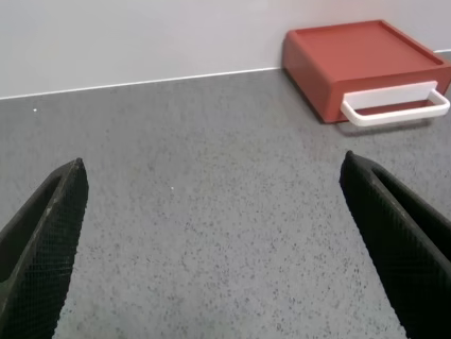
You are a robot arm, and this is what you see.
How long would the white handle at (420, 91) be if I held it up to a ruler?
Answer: 15.6cm.
